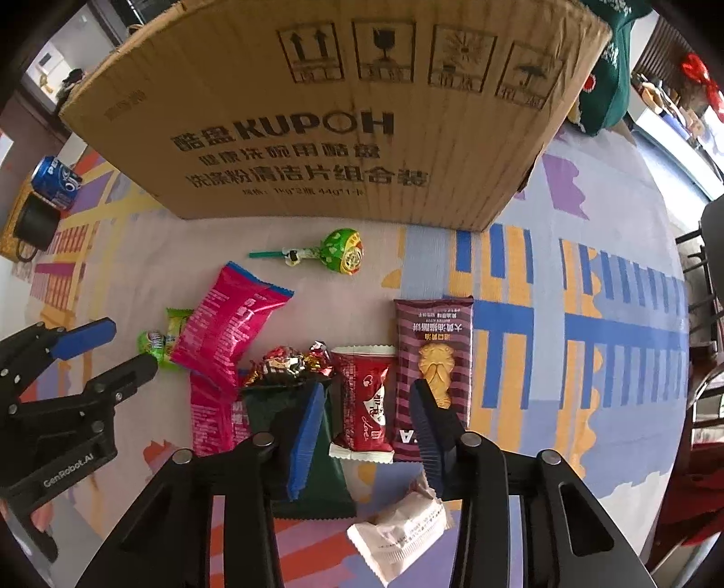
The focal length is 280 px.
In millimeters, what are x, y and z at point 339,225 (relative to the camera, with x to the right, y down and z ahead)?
(-17, -55, 173)

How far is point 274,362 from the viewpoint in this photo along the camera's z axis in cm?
14.2

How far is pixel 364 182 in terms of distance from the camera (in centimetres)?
12.8

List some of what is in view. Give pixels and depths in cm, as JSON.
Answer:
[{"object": "purple biscuit packet", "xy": [434, 357], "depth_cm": 14.4}, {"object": "red packet", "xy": [364, 402], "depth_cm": 13.5}, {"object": "dark green packet", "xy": [265, 405], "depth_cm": 13.7}]

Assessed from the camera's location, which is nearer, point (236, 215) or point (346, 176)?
point (346, 176)

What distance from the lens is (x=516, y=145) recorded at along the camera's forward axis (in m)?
0.080

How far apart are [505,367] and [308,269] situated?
0.439 ft

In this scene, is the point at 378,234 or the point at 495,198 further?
the point at 378,234

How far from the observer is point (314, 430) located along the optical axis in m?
0.093

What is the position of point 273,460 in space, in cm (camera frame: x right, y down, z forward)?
(-2.7, 4.3, 6.9)

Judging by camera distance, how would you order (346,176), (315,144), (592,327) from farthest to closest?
(592,327) > (346,176) > (315,144)

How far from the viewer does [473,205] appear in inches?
5.17

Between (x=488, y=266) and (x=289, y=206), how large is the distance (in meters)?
0.129

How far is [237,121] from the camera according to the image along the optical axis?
8.4 cm

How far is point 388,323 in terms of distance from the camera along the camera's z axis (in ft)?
0.524

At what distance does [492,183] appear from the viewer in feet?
0.357

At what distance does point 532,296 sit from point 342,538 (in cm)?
19.7

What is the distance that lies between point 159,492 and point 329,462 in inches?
3.97
